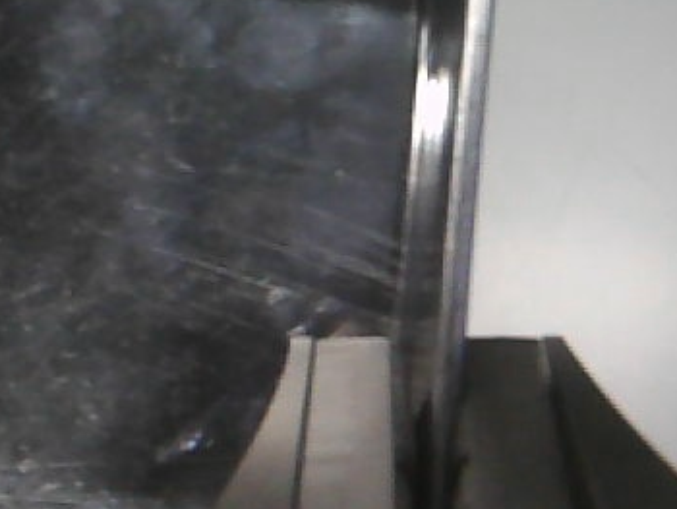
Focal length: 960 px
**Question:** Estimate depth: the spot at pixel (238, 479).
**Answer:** Roughly 8.8 cm.

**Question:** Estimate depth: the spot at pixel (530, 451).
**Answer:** Roughly 9.1 cm.

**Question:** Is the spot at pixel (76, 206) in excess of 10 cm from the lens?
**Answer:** Yes.

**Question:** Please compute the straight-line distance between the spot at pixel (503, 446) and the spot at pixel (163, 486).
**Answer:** Roughly 8.3 cm.

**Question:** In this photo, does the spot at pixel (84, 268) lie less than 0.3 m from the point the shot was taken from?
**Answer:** Yes.

